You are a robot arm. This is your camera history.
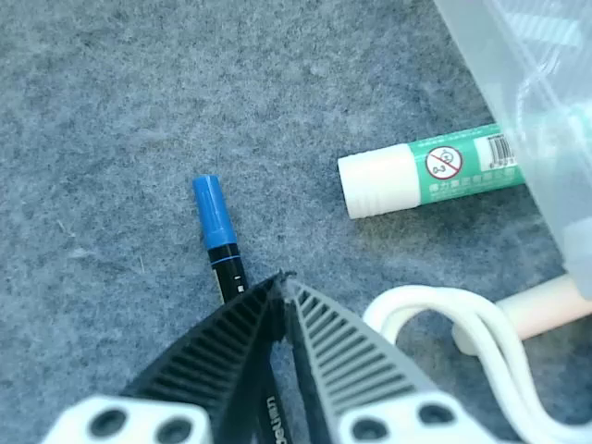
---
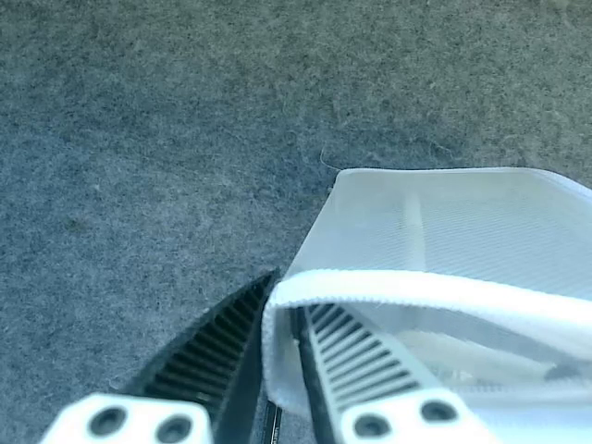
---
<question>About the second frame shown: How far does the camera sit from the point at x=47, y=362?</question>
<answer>26.5 cm</answer>
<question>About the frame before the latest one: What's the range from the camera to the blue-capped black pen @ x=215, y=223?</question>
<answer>13.5 cm</answer>
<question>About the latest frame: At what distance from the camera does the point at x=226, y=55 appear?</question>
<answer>29.3 cm</answer>
